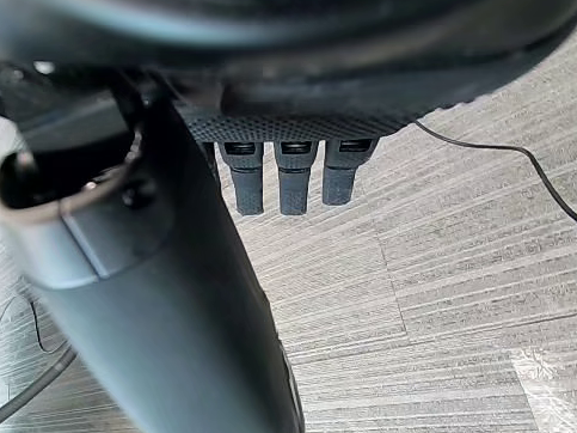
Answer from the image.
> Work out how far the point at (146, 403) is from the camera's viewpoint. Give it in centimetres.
Roughly 6 cm.
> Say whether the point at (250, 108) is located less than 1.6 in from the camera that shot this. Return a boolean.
False
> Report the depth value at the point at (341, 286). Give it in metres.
Roughly 0.75 m.
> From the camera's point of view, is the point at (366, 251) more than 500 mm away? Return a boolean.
True
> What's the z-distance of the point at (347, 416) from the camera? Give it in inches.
Roughly 27 in.
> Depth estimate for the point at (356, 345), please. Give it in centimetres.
Roughly 70 cm.
